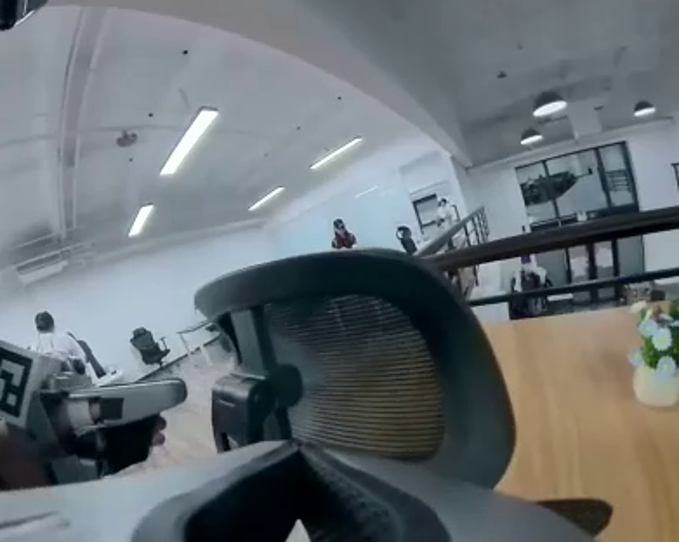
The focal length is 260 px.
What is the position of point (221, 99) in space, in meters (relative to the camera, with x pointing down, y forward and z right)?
(-2.401, 3.110, -1.518)

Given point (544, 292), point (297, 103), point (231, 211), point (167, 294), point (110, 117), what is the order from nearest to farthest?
point (544, 292), point (110, 117), point (297, 103), point (167, 294), point (231, 211)

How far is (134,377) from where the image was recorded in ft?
13.529

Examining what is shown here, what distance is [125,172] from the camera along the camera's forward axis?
3.343 metres

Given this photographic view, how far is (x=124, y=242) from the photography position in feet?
14.945

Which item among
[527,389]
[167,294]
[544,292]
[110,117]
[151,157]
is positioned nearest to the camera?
[527,389]

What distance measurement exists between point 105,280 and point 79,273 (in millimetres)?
574

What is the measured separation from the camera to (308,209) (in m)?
5.978

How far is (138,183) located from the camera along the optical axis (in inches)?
148.25

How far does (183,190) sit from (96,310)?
3104mm

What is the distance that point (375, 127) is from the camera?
17.669 feet

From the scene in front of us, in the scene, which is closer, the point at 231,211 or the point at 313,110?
the point at 313,110

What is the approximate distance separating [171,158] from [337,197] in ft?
12.394

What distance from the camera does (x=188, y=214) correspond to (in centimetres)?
566.6

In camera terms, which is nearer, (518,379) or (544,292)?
(518,379)

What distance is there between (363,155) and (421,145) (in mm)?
1218

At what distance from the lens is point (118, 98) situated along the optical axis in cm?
207.2

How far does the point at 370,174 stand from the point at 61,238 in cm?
626.0

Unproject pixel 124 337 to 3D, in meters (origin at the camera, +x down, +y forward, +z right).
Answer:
(1.270, 4.205, -4.438)

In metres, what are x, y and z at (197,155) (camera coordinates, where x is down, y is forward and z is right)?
(-2.087, 4.037, -2.389)

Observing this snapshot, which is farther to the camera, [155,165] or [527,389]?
[155,165]

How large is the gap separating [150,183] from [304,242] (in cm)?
340.6

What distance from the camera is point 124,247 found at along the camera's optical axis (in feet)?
14.982
